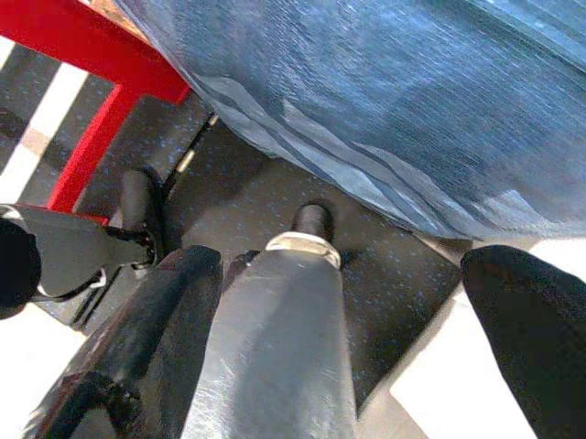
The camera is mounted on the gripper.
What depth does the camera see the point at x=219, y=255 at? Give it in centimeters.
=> 9.8 cm
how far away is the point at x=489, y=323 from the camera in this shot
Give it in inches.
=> 3.6 in
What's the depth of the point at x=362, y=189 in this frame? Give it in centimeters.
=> 32.9 cm
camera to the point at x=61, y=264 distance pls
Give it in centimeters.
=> 37.1 cm
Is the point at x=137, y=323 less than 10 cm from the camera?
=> yes
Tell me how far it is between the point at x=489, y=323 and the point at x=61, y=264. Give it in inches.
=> 15.7 in
